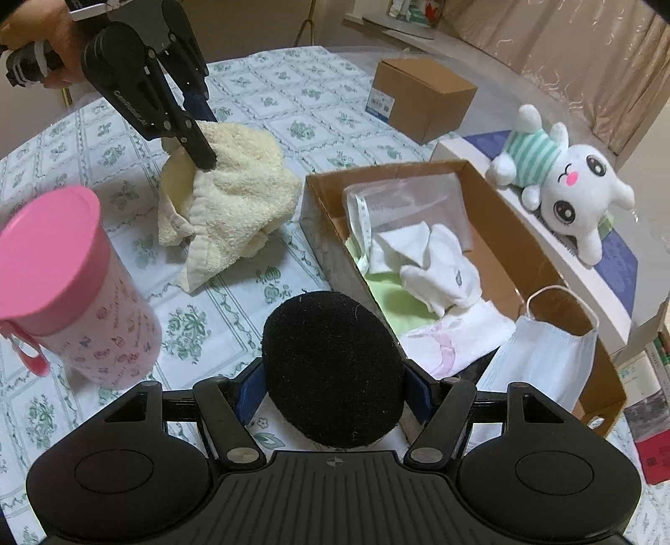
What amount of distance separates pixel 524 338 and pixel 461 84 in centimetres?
43.8

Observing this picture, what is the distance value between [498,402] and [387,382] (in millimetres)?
52

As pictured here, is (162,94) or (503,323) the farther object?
(503,323)

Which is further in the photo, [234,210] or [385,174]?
[385,174]

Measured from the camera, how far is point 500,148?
39.8 cm

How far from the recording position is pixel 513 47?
1.20 m

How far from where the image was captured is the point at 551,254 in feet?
0.99

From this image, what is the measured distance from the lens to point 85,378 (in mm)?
194

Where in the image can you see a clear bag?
(402, 196)

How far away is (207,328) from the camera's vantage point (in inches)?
9.57

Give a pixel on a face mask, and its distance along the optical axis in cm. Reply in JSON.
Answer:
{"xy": [541, 356], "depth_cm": 21.9}

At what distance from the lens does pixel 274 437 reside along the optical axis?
0.21 metres

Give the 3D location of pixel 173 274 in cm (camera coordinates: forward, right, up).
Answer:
(26.0, -14.7, 1.4)

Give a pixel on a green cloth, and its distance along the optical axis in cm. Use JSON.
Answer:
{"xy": [394, 294], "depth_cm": 27.6}

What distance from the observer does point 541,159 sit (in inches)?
11.16

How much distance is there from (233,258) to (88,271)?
0.401ft

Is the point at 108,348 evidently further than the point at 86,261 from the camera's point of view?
Yes

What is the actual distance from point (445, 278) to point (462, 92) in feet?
1.25

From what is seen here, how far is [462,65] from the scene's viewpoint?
2.850ft

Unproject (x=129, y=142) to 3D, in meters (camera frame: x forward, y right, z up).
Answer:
(0.341, -0.292, 0.210)
